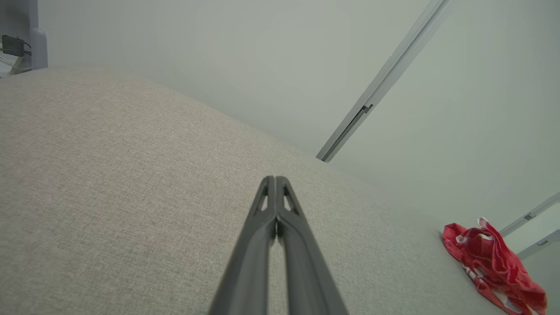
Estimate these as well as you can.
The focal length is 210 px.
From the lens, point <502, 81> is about 66 centimeters away.
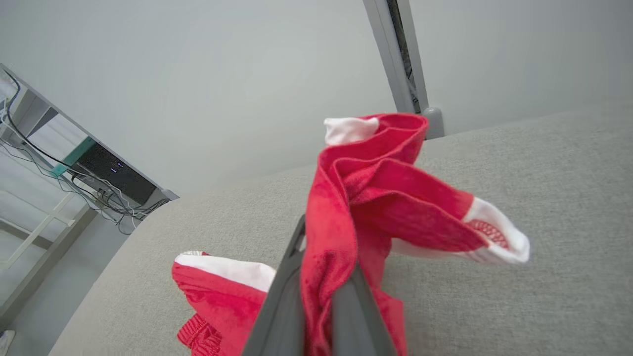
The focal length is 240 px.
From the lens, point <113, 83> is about 66 centimeters away.
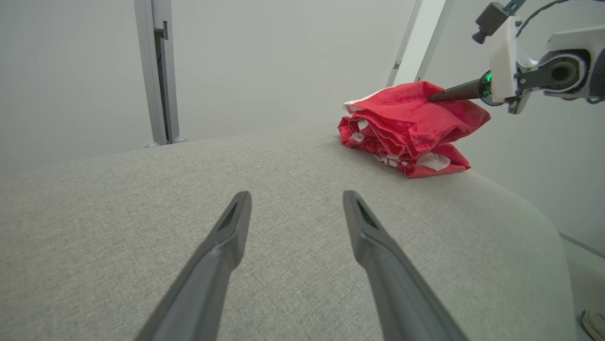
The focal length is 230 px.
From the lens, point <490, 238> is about 27 centimeters away.
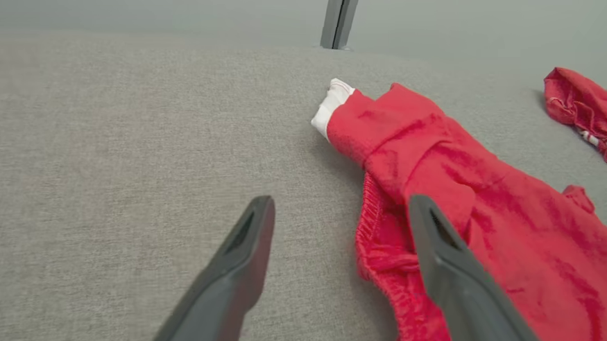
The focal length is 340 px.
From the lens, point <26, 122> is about 27 centimeters away.
